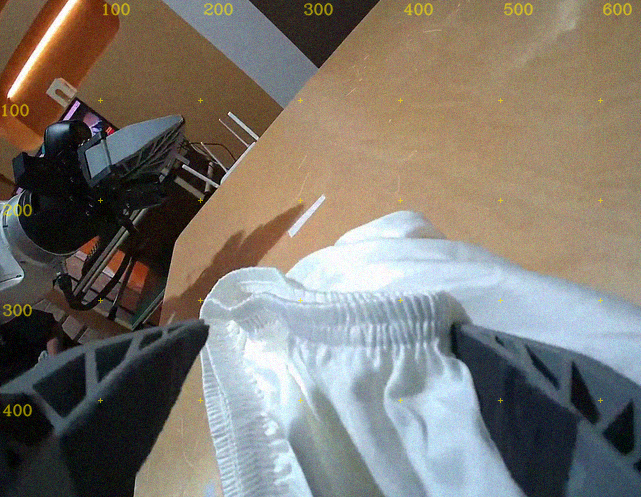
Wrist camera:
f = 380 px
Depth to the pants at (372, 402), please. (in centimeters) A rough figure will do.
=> approx. 12 centimetres
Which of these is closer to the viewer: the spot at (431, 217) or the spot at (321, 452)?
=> the spot at (321, 452)
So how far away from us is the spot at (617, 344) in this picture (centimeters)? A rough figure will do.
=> approx. 10 centimetres
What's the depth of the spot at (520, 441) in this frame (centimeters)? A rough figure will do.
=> approx. 8 centimetres
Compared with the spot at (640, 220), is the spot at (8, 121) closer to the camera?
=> no
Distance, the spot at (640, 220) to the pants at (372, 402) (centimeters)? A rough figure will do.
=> approx. 11 centimetres
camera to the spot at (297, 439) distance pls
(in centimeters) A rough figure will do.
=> approx. 13 centimetres
